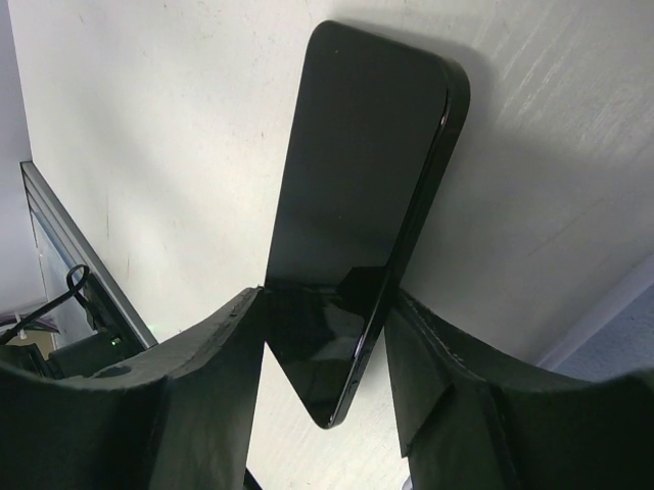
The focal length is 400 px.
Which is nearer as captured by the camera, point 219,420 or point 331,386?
point 219,420

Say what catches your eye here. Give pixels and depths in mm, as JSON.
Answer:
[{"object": "phone", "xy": [358, 194], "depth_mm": 130}]

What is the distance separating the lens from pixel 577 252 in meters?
0.103

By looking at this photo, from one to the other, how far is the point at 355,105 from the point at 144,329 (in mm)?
323

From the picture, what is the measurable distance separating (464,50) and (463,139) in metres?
0.024

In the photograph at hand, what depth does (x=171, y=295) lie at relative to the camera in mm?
296

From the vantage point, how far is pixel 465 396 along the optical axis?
6.4cm

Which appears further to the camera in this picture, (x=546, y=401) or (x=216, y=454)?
(x=216, y=454)

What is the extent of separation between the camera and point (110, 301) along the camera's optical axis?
40.1cm

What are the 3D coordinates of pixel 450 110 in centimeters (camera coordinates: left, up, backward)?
(-3.1, 3.5, -10.1)

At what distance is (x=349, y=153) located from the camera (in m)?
0.129

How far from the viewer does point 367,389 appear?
0.174m

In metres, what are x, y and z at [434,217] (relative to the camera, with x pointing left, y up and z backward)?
(-0.034, 0.010, -0.129)

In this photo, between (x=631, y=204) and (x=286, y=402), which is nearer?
(x=631, y=204)

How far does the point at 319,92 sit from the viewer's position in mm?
136

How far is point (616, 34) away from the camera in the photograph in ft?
0.284

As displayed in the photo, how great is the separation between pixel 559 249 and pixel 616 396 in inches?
3.15

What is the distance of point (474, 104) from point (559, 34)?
25mm
